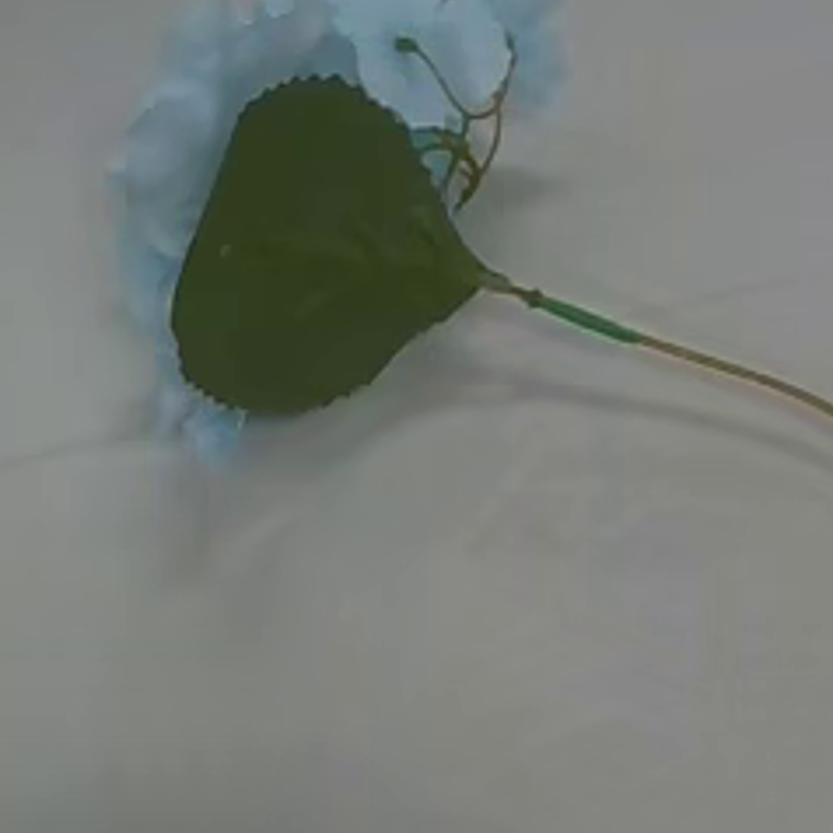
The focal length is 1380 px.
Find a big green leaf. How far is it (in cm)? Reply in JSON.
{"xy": [309, 250], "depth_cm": 37.1}
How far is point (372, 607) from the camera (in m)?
0.383
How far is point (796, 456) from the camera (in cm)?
39.1
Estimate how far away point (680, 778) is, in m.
0.358
